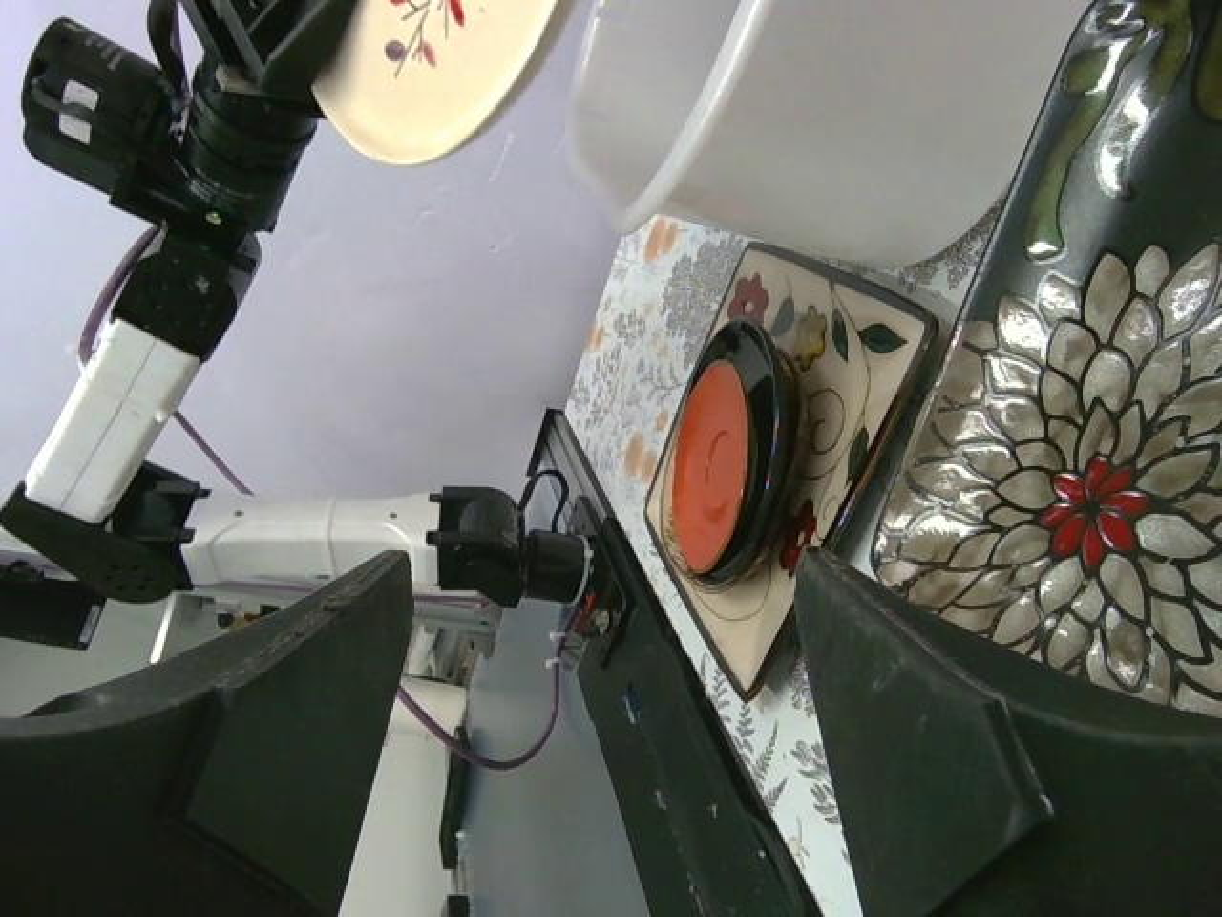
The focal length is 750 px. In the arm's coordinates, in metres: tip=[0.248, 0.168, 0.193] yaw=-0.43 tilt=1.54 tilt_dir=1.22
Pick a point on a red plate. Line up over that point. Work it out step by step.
Red plate: pixel (715, 425)
Going straight down, the gripper lands at: (1195, 686)
Error right in the image ~ -0.173 m
Error up in the image ~ 0.206 m
Image right, in the arm's axes = (cos(yaw), sin(yaw)) = (cos(-0.43), sin(-0.43)) = (0.909, -0.417)
Image up, in the arm's axes = (-sin(yaw), cos(yaw)) = (0.417, 0.909)
Move = error right * image right + error up * image up = -0.173 * (0.909, -0.417) + 0.206 * (0.417, 0.909) = (-0.071, 0.259) m
New position = tip + move = (0.248, 0.168) + (-0.071, 0.259) = (0.177, 0.427) m
Distance to move = sqrt((-0.071)**2 + 0.259**2) = 0.269 m
Already lined up (within 0.02 m)? 0.269 >= 0.02, so no
